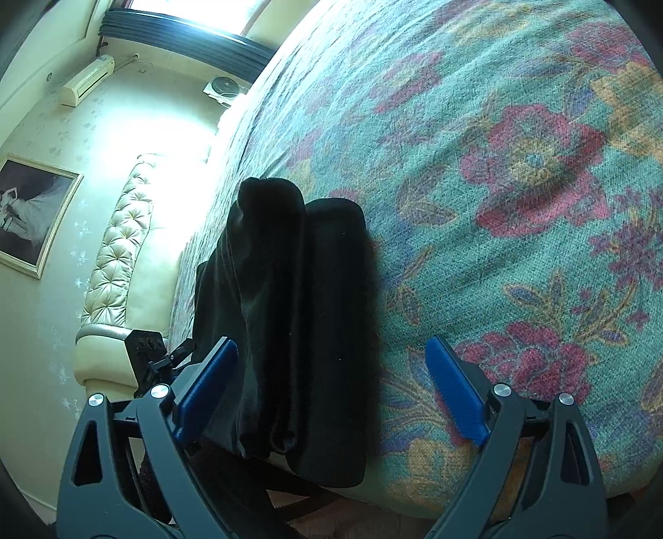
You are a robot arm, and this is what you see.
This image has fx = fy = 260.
In camera coordinates, the spot at x=158, y=308 has a depth of 106.7 centimeters.
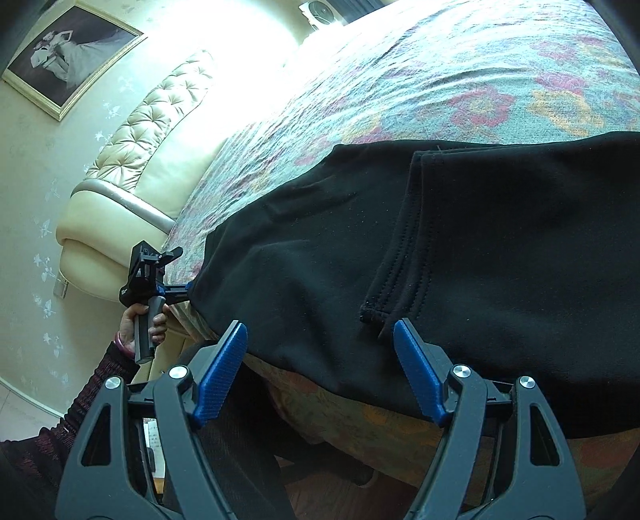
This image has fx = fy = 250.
In camera coordinates, the spot at x=423, y=311 has a depth of 12.8 centimeters.
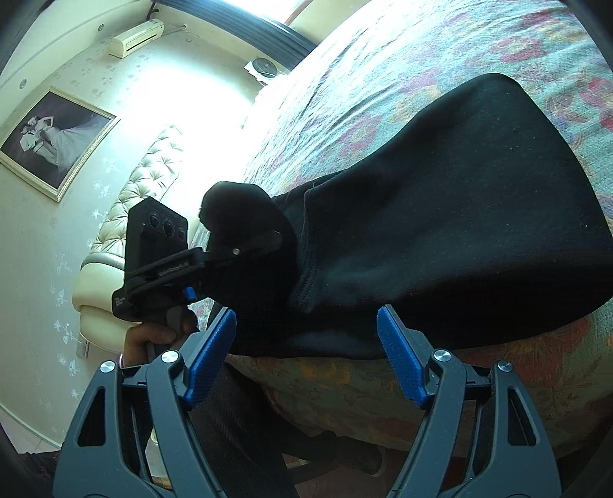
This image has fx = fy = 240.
In camera coordinates, the spot at x=116, y=212 has a depth of 100.2 centimeters.
